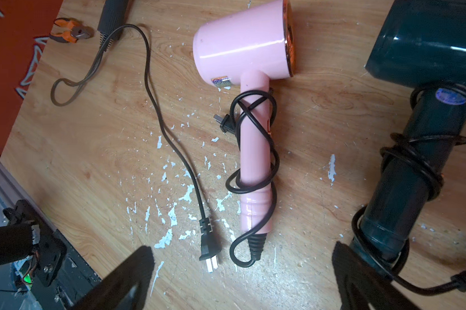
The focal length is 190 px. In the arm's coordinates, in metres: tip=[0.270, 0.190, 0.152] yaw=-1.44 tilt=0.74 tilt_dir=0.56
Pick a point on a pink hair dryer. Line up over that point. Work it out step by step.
Pink hair dryer: at (242, 44)
Spot straight below the gripper: (286, 217)
Gap right in the picture ≈ -0.028 m
Gap up in the picture ≈ 0.170 m
Picture right, in the arm's axes = (cos(yaw), sin(yaw)) = (cos(-1.44), sin(-1.44)) = (0.130, -0.991)
Picture up, in the arm's axes = (-sin(yaw), cos(yaw)) = (0.991, 0.130)
Move = gap right × picture right + gap up × picture up = -0.028 × (0.130, -0.991) + 0.170 × (0.991, 0.130) = (0.165, 0.050) m
Goal = tip + move = (0.270, 0.190) + (0.165, 0.050) = (0.435, 0.240) m
Length of the move = √(0.165² + 0.050²) = 0.172 m
Lined up already (within 0.02 m)? 0.172 ≥ 0.02, so no
